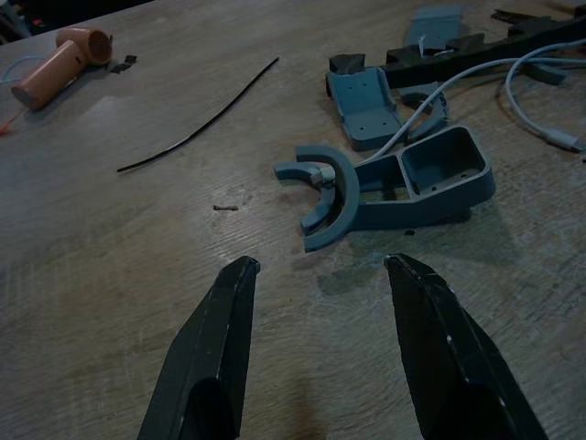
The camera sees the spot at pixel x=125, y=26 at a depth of 0.481 metres.
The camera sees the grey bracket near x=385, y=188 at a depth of 0.237 metres.
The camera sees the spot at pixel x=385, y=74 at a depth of 0.290 metres.
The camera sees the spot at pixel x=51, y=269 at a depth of 0.230 metres.
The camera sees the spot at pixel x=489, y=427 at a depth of 0.064 metres.
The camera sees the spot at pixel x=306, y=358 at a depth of 0.176 metres.
